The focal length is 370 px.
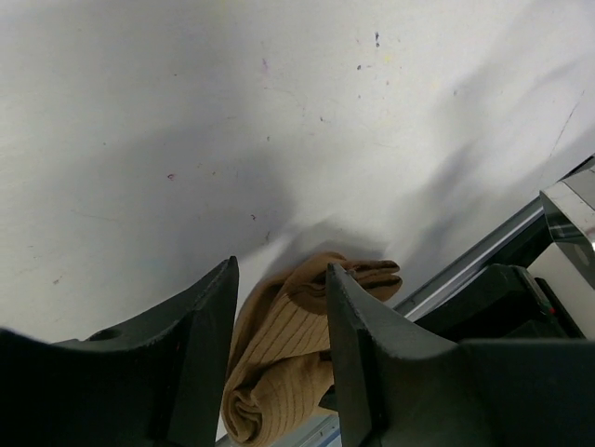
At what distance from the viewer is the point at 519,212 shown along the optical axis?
0.34m

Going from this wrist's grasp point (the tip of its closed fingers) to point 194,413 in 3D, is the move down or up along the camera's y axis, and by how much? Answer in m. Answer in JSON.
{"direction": "down", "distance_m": 0.029}

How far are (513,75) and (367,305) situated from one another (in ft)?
0.78

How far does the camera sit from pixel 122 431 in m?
0.06

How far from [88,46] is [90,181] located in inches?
1.71

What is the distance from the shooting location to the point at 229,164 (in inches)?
6.07

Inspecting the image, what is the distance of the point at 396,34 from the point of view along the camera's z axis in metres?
0.18

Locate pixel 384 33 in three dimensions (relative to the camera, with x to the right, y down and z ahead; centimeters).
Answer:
(4.3, -9.3, 17.5)

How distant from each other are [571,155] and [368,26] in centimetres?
30.6

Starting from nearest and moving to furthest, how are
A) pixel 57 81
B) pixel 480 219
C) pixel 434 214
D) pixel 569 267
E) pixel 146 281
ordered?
1. pixel 57 81
2. pixel 146 281
3. pixel 569 267
4. pixel 434 214
5. pixel 480 219

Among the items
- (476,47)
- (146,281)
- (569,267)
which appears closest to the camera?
(146,281)

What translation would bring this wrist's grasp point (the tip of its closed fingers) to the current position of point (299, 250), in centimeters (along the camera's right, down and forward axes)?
(0.8, -0.5, 4.6)

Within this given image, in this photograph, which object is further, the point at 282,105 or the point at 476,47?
the point at 476,47

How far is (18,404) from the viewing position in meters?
0.04

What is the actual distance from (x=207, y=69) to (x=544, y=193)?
0.16m

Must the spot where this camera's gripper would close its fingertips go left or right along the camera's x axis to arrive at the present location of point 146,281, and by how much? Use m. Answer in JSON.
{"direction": "left", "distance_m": 0.057}

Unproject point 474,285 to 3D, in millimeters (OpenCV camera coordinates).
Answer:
(96, 32, 194)

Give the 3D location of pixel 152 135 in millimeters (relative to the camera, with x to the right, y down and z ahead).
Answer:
(-53, -33, 133)

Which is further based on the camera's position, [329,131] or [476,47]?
[476,47]

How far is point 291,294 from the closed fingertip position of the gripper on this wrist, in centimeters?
3.6

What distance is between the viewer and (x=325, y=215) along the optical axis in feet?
0.65

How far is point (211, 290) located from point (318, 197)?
0.314 ft

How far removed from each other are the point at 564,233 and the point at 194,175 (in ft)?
0.55

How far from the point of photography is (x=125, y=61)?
12.0cm

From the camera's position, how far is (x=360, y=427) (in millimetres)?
74

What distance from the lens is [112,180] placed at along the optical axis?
13.1 centimetres

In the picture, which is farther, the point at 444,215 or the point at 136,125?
the point at 444,215
